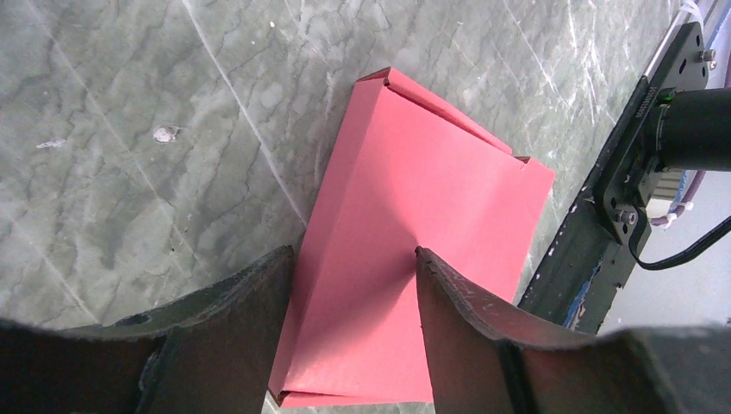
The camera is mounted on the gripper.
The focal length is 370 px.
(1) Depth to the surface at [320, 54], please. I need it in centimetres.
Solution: 14.8 cm
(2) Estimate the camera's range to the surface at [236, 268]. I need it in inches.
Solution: 5.6 in
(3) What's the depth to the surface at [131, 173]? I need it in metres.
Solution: 0.119 m
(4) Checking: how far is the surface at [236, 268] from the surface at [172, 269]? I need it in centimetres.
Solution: 2.2 cm
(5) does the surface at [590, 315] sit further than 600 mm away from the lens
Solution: no
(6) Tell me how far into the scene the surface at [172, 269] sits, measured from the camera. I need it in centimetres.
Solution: 13.0 cm
